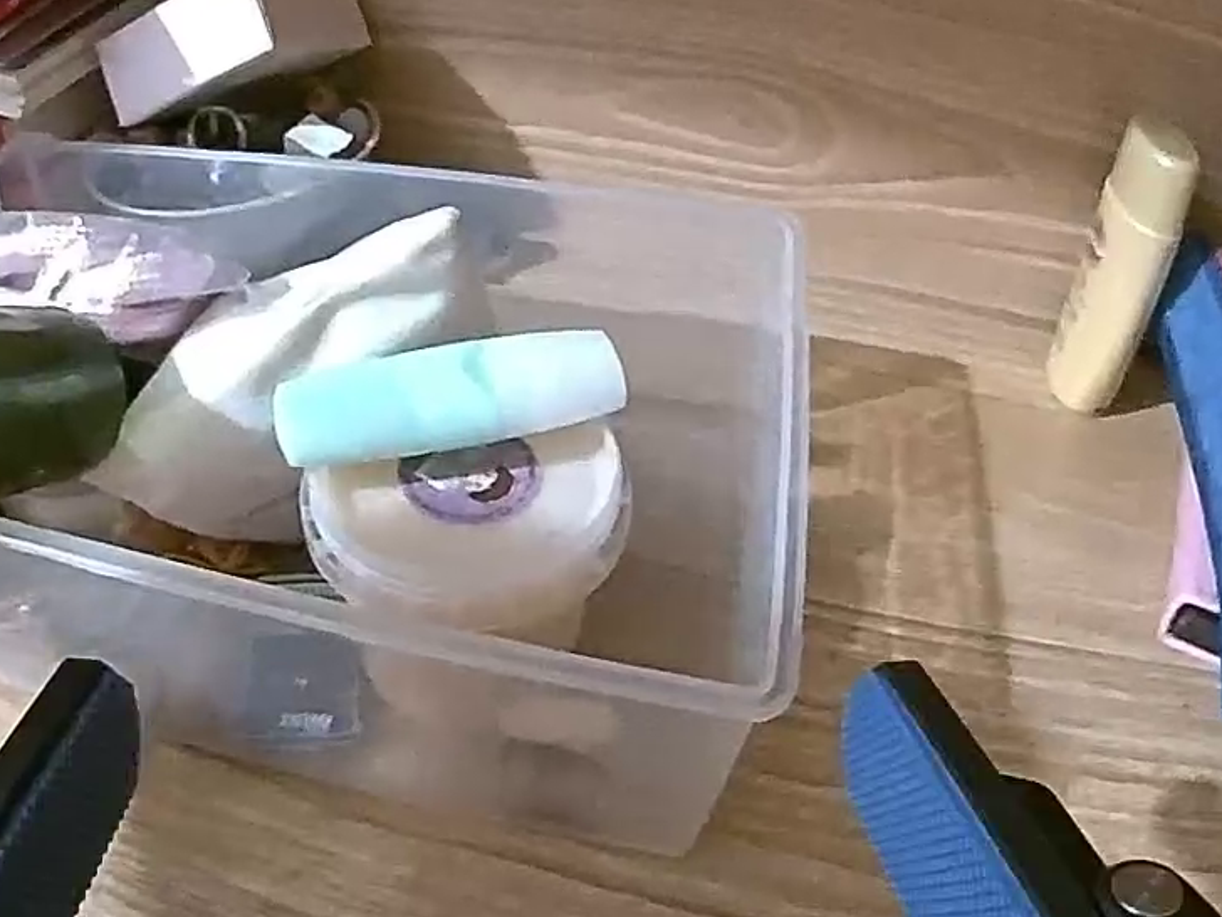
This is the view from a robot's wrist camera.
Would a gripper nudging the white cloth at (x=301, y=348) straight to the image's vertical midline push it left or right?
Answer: right
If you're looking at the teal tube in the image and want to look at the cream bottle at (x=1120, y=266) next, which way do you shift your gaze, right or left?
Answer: right
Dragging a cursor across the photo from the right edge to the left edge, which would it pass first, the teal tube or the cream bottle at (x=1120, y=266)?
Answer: the cream bottle
